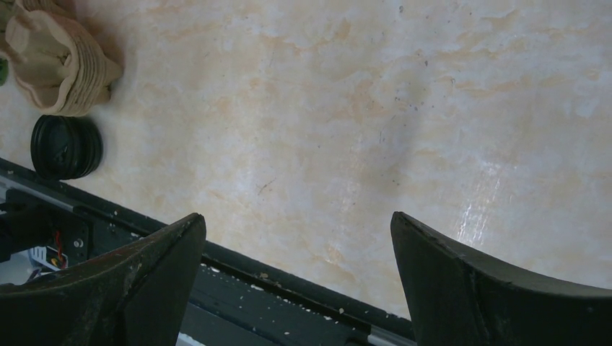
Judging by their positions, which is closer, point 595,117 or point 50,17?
point 595,117

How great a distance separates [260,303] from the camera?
0.39m

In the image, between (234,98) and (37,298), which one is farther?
(234,98)

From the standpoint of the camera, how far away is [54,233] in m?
0.50

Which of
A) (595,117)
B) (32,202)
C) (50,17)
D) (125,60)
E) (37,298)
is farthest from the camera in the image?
(32,202)

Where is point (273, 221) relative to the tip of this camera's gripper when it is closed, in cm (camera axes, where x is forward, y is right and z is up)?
(22.3, -3.6, -3.5)

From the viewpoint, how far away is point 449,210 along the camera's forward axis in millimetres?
303

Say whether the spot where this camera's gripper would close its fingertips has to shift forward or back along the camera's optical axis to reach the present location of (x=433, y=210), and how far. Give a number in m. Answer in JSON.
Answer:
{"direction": "forward", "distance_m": 0.159}

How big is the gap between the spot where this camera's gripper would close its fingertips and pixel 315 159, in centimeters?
19.9

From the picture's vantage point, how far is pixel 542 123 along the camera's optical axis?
10.52 inches

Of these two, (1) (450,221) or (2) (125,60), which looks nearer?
(1) (450,221)

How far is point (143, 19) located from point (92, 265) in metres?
0.41

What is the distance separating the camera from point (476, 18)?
0.27 m

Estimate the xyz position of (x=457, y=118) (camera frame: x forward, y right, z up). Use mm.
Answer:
(290, 141, 53)

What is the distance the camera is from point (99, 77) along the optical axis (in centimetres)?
37.2

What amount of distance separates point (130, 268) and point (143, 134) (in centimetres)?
38.7

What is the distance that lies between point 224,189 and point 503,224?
0.30m

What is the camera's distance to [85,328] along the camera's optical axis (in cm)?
6.7

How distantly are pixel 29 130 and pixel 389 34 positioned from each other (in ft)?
1.88

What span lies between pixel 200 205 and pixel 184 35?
0.697 ft

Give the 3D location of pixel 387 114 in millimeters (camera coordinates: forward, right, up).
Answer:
(311, 80, 60)

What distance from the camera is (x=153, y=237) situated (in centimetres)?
10.8

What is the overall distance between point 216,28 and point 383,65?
7.88 inches

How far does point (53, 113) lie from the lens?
369 millimetres

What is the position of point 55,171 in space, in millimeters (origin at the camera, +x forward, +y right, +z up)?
(434, -353, 6)

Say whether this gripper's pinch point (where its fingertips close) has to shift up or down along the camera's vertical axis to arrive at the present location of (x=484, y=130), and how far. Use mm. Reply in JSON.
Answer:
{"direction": "up", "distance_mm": 61}

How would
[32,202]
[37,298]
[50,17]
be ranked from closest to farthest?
1. [37,298]
2. [50,17]
3. [32,202]
